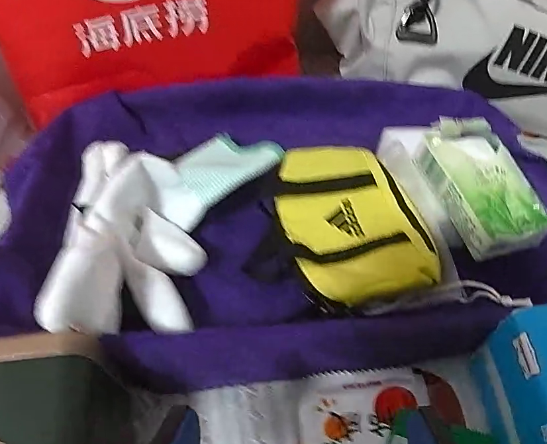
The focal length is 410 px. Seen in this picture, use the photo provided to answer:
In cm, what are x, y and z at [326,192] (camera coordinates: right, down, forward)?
(2.9, -1.7, 22.8)

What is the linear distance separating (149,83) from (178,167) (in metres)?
0.109

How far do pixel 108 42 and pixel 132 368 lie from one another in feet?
0.759

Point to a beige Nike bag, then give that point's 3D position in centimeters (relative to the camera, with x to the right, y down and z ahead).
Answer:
[496, 42], at (17.2, -15.6, 27.2)

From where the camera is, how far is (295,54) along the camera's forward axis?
302 mm

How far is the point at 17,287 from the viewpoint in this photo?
189mm

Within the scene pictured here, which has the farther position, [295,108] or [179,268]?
[295,108]

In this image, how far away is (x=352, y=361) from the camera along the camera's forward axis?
174mm

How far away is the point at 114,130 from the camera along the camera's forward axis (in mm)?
288

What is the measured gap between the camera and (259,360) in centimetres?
16.6

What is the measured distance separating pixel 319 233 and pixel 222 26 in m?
0.172

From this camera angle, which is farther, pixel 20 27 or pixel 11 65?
pixel 11 65

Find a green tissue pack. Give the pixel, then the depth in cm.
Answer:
[489,194], 19.0 cm

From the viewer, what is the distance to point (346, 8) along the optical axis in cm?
30.8

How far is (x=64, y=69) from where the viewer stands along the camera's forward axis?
10.73 inches

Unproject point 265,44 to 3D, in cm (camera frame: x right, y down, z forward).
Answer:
(-0.8, -13.5, 28.6)

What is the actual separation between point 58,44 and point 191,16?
100 millimetres

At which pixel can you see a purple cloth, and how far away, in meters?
(204, 353), 0.158 meters

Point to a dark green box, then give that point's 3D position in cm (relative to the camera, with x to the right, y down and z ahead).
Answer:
(13, 433), at (-9.5, 6.8, 10.9)

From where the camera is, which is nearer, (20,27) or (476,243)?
(476,243)

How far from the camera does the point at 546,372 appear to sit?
126 millimetres
